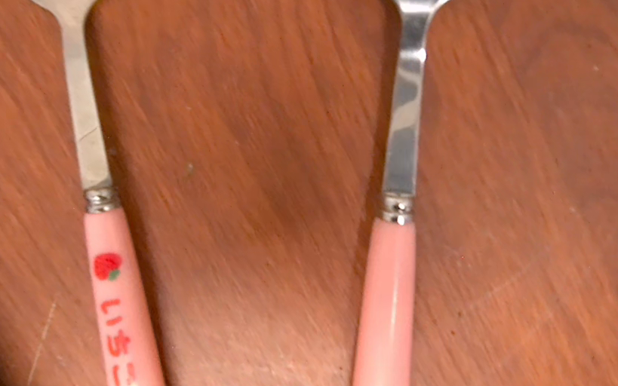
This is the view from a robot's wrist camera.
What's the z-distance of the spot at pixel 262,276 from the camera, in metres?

0.133 m

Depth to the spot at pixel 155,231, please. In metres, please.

0.131 m

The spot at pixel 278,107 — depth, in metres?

0.126 m

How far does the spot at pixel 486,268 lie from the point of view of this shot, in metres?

0.132 m

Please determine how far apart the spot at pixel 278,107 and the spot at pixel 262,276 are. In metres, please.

0.041 m

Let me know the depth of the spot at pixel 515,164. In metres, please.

0.128 m

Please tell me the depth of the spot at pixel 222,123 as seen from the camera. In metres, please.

0.126 m

